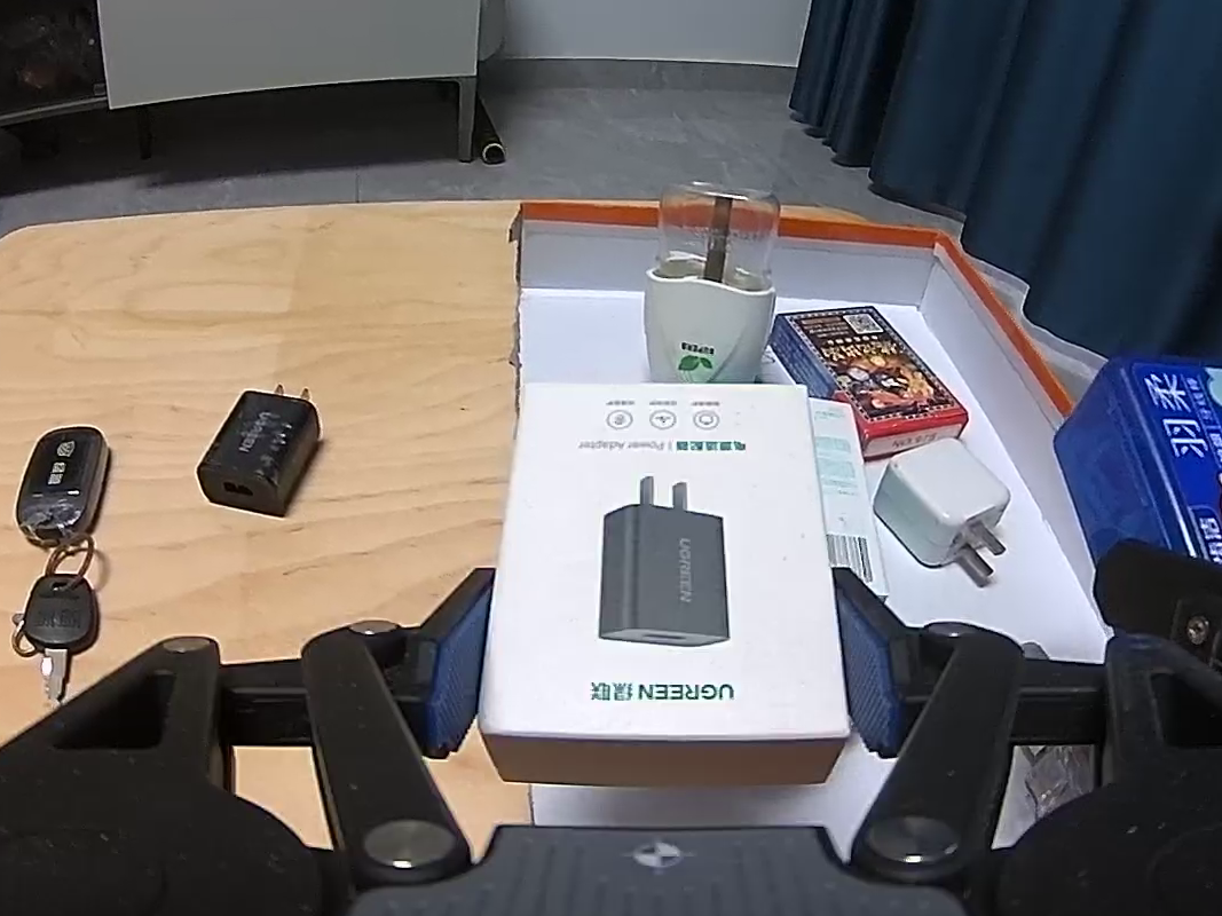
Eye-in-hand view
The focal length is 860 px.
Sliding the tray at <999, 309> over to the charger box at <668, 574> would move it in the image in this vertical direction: down.
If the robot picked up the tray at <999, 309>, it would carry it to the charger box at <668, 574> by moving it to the left in the frame.
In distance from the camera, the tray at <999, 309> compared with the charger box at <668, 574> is farther.
